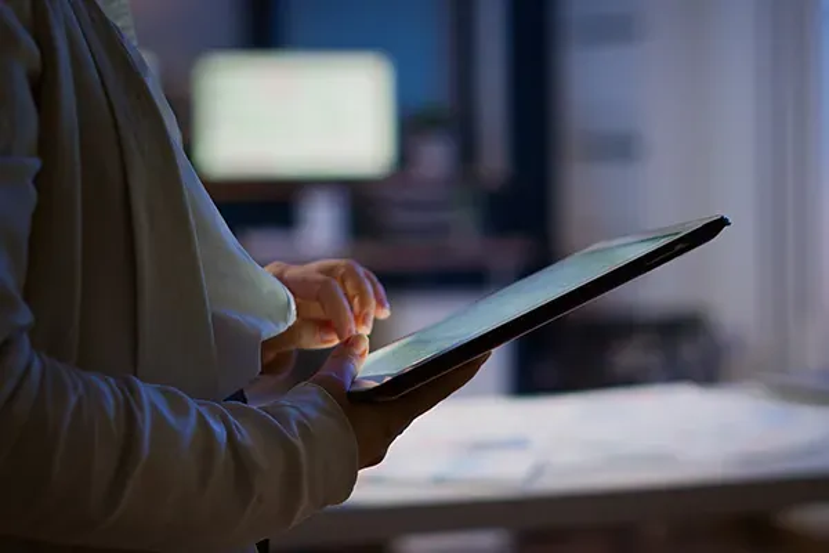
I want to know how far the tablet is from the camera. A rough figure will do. Depth: 91cm.
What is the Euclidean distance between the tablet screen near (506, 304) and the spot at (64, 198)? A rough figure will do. My estimate is 28cm.
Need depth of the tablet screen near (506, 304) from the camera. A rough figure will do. Roughly 97cm from the viewpoint.
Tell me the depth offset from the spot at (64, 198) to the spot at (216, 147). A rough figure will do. Around 334cm deeper.
